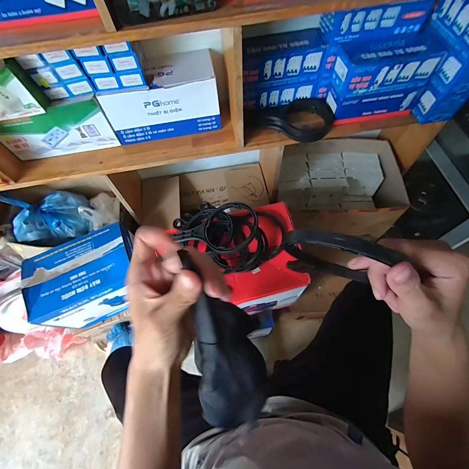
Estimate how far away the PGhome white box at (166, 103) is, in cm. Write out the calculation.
Endpoints: (98, 104), (217, 85)
Physical size ≈ 31.8 cm
Apparent size = √((217 - 98)² + (104 - 85)²) = 121 px
Focal length ≈ 260 px
Distance = focal length × physical size / apparent size = 260 × 31.8 / 121 = 68.3 cm
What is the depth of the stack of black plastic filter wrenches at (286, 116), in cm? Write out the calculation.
Endpoints: (246, 128), (333, 113)
Physical size ≈ 24.8 cm
Apparent size = √((333 - 246)² + (128 - 113)²) = 88 px
Distance = focal length × physical size / apparent size = 260 × 24.8 / 88 = 73.3 cm
